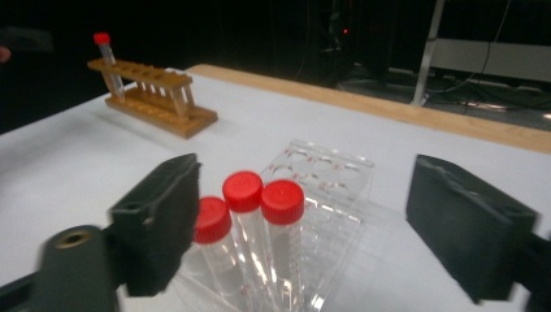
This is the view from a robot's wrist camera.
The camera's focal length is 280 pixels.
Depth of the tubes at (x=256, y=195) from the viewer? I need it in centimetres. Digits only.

13.9

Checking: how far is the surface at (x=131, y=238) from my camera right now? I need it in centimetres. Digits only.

6.5

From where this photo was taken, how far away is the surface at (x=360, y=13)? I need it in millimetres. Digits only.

1917

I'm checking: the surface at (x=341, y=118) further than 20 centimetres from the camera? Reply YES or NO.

YES

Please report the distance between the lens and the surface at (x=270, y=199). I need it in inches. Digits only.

5.1

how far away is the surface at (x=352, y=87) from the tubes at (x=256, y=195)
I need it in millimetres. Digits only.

1954

